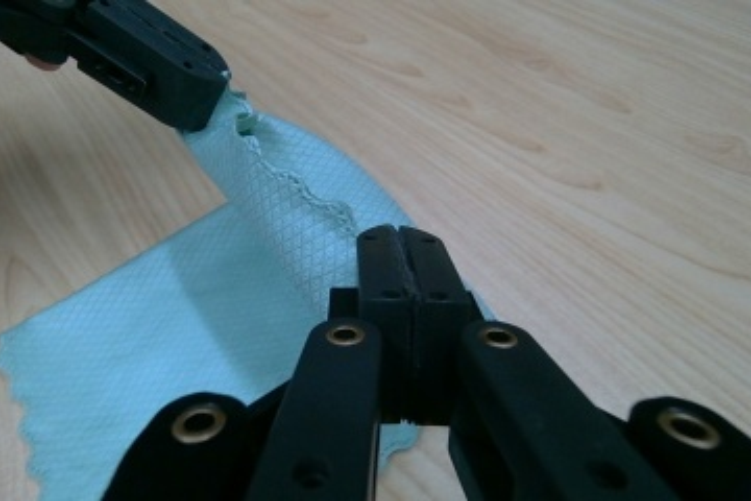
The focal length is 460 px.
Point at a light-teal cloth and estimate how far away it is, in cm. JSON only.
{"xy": [195, 320], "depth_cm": 17.3}
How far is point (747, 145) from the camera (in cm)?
21.8
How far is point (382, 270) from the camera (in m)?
0.085
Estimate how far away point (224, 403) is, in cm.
5.9
